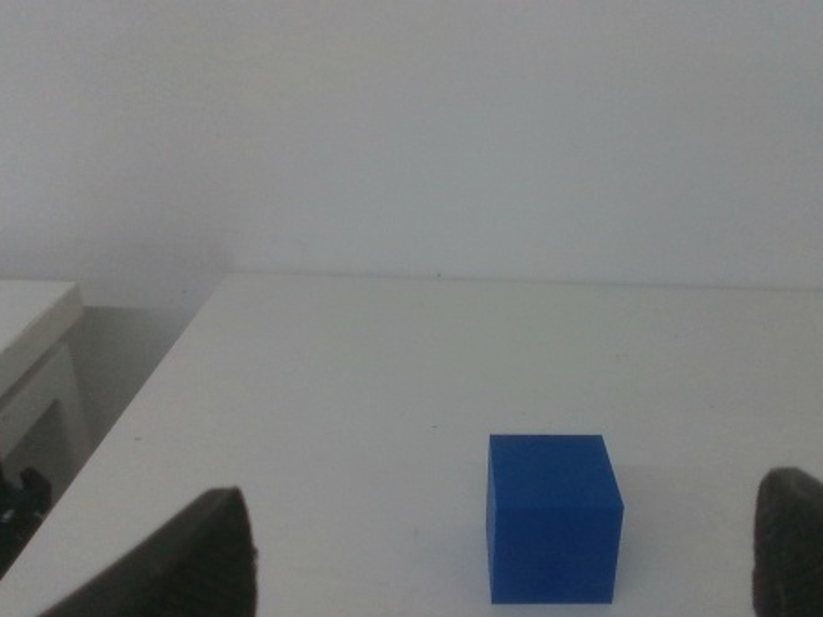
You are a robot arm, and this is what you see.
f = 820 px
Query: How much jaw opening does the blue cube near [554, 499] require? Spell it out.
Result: Fifty-three millimetres
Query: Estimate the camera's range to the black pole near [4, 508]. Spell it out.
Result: Four hundred eighty-five millimetres
